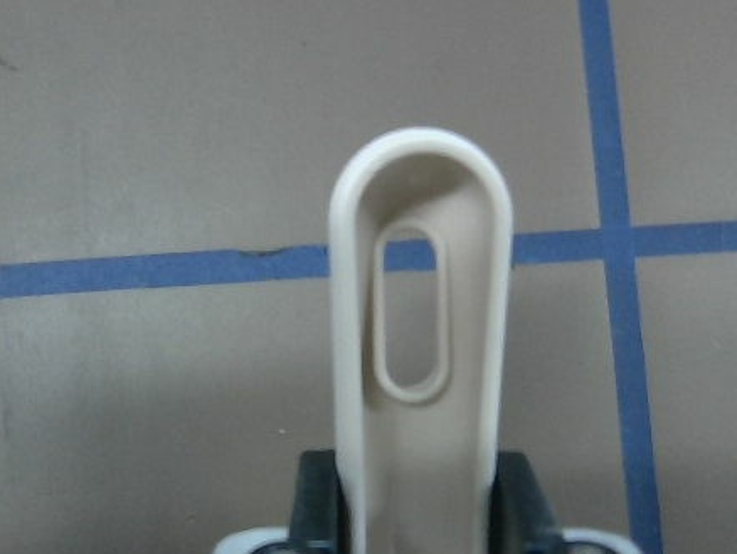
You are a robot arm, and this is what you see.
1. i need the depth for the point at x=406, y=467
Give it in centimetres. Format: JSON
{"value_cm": 15.6}
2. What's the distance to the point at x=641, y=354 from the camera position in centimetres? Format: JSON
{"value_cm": 24.1}
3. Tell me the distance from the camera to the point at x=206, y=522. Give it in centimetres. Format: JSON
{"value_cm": 22.3}
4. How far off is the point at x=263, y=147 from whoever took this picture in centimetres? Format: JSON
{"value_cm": 24.3}
